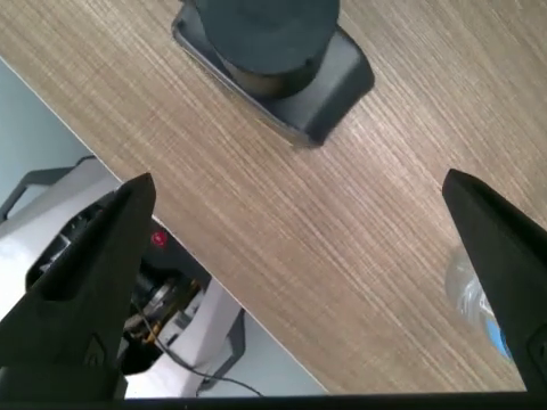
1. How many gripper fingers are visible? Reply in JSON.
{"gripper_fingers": 2}
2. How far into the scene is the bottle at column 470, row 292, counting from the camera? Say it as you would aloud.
eight inches
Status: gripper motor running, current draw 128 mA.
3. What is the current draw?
The current draw is 128 mA.
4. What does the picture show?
A wrist-camera view looks down on a wood-grain surface with a black object at the top, a clear plastic item at the right, dark gripper fingers at the sides, and white and black machinery at the lower left.
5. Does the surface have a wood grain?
Yes, it has a wood-grain pattern.
